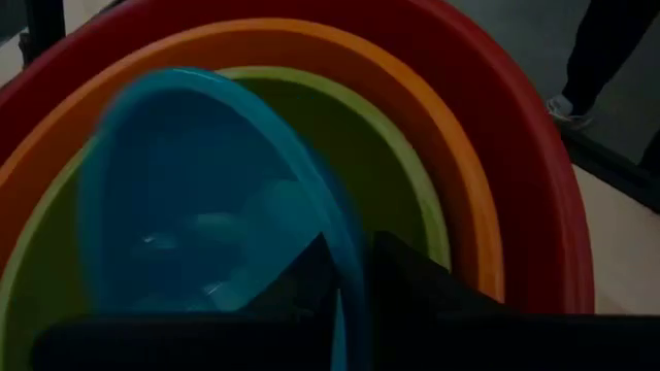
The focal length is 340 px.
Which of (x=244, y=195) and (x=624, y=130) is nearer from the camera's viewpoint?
(x=244, y=195)

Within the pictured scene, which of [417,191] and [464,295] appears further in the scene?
[417,191]

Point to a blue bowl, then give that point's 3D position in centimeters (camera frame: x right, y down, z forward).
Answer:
(207, 196), at (-5.2, 0.3, 14.0)

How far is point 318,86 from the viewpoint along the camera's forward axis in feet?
0.432

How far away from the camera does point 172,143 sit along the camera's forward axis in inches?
5.13

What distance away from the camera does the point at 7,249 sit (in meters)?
0.155

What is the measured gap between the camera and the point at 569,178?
9.9cm

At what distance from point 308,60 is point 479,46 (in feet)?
0.229

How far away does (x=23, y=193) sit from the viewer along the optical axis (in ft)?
0.523

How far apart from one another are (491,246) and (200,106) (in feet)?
0.360

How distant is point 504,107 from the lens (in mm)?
117

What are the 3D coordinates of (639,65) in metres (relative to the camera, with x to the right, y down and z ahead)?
(0.909, -0.366, 0.979)

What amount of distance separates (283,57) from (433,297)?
12.7 centimetres

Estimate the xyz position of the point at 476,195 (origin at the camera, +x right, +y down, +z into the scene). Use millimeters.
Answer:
(48, 2, 110)

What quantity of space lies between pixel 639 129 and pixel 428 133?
1.136 metres

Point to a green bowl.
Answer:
(387, 166)

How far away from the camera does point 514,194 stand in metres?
0.111

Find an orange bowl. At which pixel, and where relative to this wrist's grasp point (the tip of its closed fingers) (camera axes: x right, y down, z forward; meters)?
(433,114), offset (0.026, -0.046, 0.011)

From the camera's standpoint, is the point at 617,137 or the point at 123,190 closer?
the point at 123,190

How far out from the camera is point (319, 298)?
6.2cm
